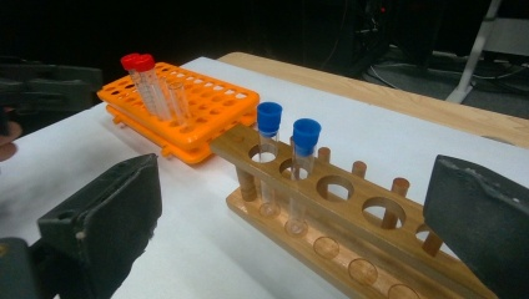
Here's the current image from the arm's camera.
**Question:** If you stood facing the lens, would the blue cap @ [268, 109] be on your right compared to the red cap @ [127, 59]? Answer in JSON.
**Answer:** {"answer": "no"}

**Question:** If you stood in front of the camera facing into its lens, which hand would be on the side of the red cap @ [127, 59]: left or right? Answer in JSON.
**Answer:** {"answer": "right"}

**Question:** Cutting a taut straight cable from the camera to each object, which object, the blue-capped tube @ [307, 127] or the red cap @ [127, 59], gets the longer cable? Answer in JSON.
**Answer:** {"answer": "the red cap"}

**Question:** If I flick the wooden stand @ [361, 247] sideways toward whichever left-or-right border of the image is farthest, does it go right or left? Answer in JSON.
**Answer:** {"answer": "left"}

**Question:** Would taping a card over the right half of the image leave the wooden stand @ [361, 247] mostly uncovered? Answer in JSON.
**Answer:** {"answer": "no"}

